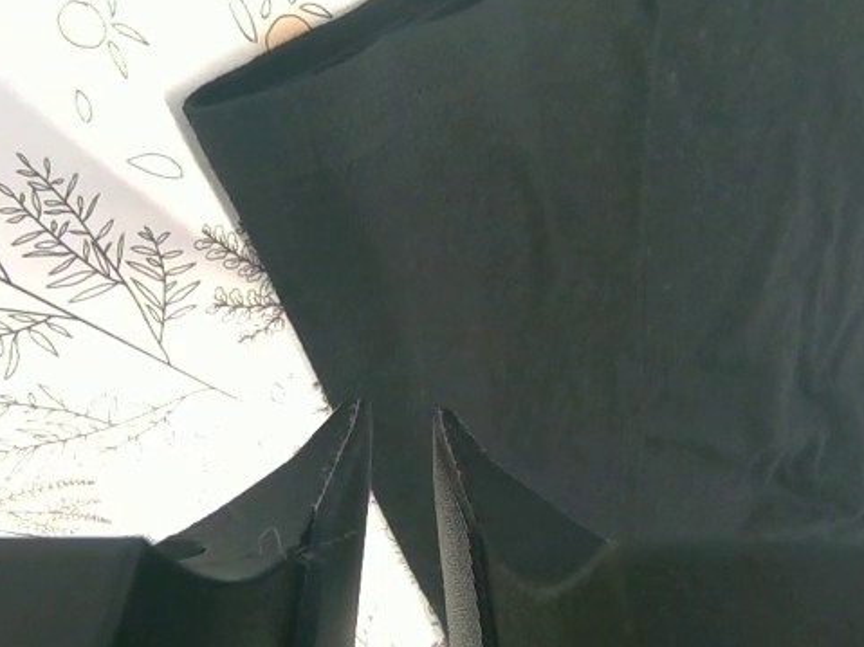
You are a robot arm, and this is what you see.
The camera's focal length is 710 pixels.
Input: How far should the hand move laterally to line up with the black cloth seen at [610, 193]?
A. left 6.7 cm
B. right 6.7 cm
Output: B
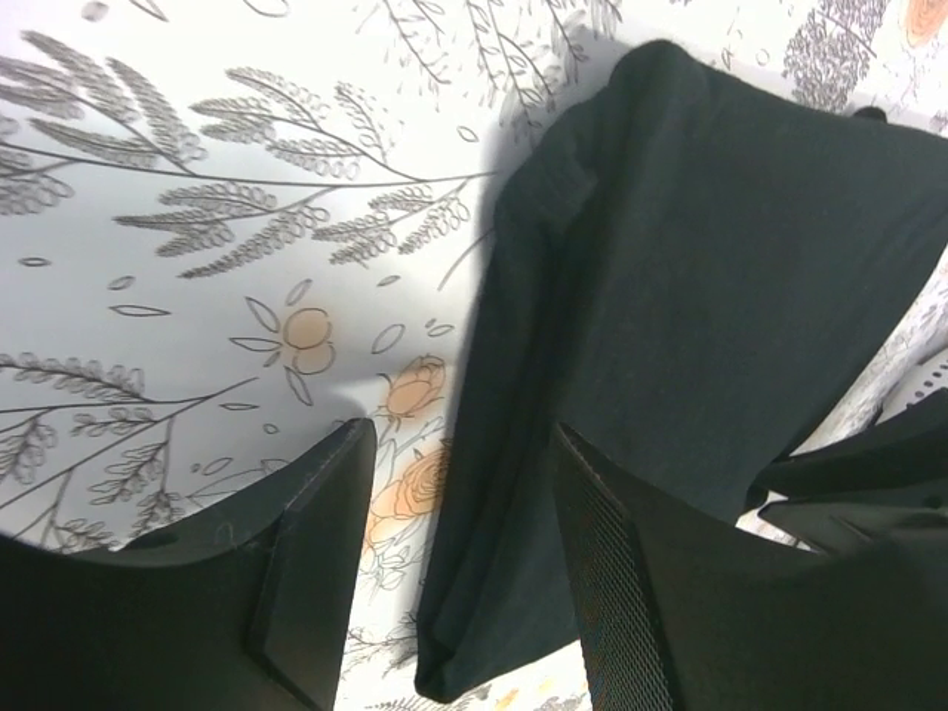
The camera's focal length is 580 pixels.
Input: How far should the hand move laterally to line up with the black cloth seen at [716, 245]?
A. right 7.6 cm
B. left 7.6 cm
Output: A
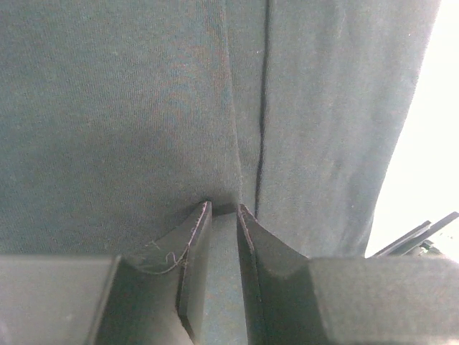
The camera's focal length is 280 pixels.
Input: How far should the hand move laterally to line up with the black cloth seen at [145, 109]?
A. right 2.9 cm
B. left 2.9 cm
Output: B
